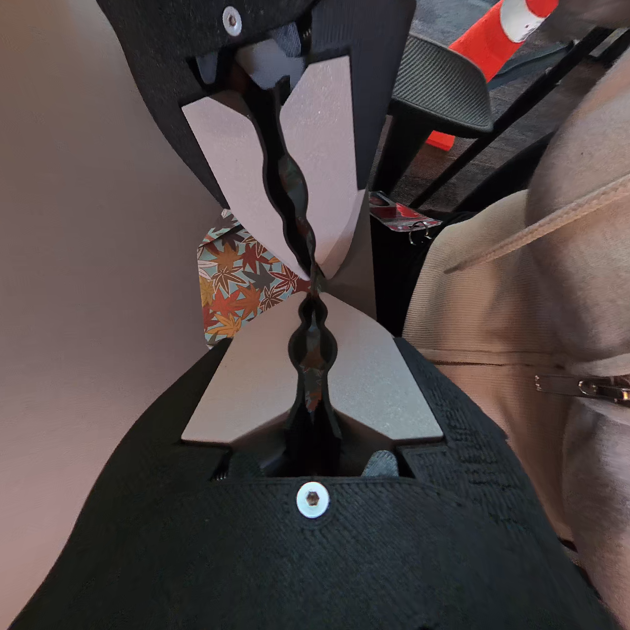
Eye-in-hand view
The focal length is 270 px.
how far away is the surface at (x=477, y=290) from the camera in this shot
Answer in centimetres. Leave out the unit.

18.8

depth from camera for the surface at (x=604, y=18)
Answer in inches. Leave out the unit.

6.6

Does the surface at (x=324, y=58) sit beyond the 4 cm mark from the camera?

yes

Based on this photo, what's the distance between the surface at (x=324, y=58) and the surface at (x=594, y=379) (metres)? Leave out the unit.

0.141

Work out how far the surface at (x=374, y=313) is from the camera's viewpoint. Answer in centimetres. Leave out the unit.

17.0

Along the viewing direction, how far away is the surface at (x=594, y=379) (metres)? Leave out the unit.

0.096

